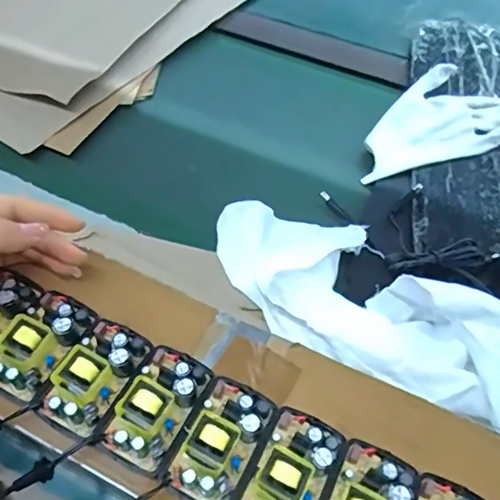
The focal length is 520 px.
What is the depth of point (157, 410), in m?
0.29
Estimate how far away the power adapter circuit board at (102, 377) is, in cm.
31.2
